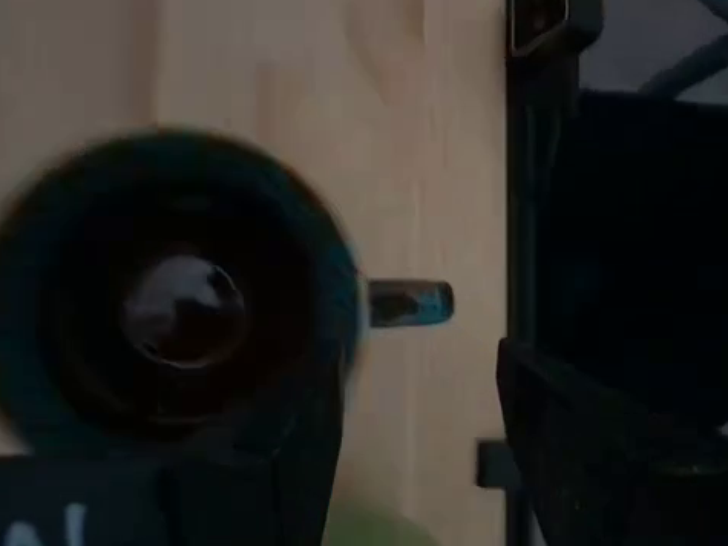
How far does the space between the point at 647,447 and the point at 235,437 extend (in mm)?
51

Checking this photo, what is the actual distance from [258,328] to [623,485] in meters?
0.186

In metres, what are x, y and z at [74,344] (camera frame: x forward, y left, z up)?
(0.153, 0.088, -0.022)

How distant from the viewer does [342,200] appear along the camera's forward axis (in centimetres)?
27.2

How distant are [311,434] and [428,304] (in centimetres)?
10.2

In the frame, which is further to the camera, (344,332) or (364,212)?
(364,212)

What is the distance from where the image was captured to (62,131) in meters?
0.229

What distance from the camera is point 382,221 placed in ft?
0.916

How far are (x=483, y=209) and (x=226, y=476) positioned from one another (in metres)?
0.276

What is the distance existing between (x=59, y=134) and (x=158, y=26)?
0.072 metres

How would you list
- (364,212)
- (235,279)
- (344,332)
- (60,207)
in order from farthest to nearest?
(364,212) > (235,279) > (344,332) > (60,207)

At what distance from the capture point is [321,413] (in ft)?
0.265

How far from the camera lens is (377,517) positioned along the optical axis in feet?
0.868

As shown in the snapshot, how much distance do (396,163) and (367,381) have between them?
124mm

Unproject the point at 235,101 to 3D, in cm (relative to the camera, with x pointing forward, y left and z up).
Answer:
(25.7, 6.6, 8.8)

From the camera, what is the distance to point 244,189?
0.156m

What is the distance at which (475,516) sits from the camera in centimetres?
28.5

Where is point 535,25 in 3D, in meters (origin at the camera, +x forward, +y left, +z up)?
(0.279, -0.098, 0.142)

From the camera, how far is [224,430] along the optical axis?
0.066 meters

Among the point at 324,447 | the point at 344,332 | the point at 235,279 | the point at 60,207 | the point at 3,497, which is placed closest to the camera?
the point at 3,497

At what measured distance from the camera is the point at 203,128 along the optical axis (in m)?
0.251

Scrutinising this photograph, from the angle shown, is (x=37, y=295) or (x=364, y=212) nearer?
(x=37, y=295)

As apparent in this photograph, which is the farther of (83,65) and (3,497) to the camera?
(83,65)
